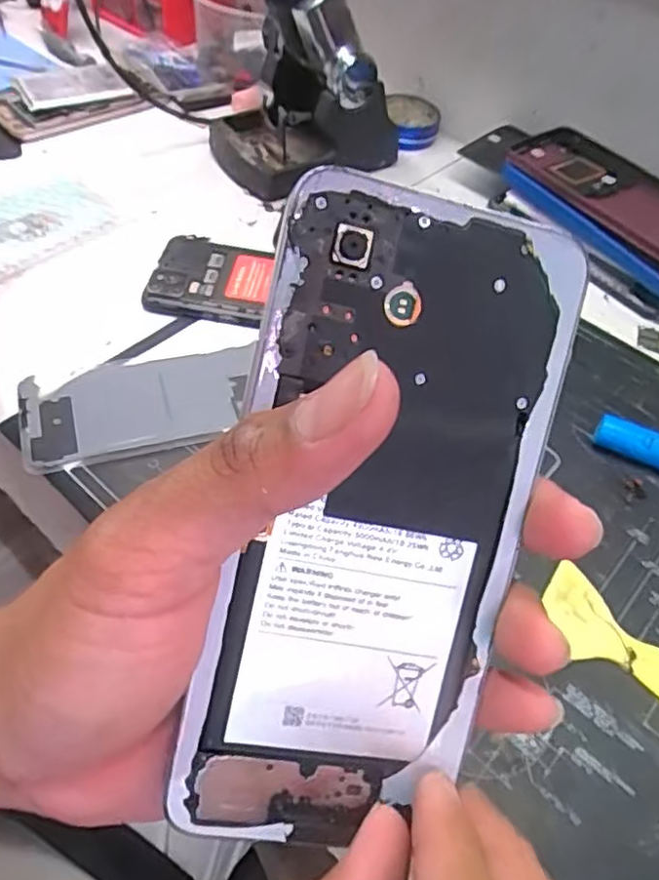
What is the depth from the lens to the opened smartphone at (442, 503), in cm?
16.3
